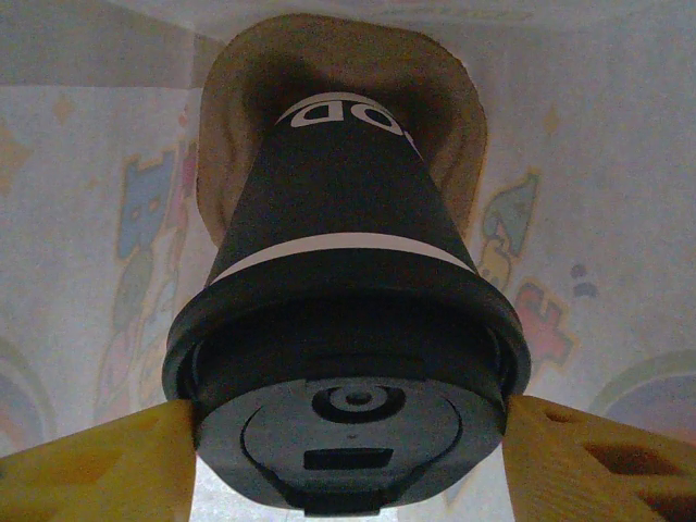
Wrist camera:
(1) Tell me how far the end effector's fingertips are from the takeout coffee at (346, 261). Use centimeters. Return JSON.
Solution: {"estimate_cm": 4}
